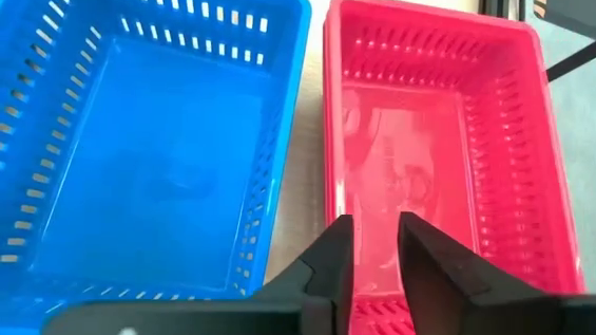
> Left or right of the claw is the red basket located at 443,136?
right
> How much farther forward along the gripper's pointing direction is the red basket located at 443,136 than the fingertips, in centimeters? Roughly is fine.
13 centimeters
